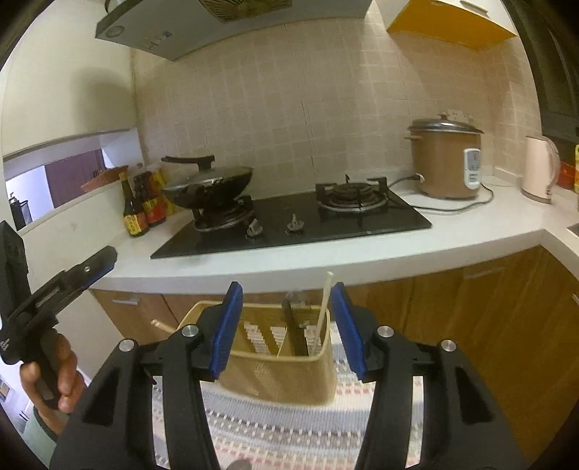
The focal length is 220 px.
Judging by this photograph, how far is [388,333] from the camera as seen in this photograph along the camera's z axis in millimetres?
76

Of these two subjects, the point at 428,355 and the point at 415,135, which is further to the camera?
the point at 415,135

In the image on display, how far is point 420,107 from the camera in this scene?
2.309 ft

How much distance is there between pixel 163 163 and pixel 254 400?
1.048 m

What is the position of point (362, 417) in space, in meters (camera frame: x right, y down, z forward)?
(0.099, 0.241, 0.210)

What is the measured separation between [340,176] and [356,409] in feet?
2.706

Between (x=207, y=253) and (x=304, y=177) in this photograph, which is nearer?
(x=207, y=253)

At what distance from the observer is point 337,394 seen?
253mm

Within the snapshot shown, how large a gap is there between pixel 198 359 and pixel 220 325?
0.020m

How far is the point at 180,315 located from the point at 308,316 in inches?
17.08

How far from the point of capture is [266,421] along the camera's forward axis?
23.2cm

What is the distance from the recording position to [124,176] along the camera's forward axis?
689 mm

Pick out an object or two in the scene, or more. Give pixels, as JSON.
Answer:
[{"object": "chopstick", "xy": [323, 307]}]

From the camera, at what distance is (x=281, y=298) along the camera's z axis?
0.420 meters

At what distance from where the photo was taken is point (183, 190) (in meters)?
0.541

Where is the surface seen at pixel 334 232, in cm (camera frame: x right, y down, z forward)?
(10.0, -0.6, 47.7)

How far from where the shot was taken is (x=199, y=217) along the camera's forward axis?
0.729 m
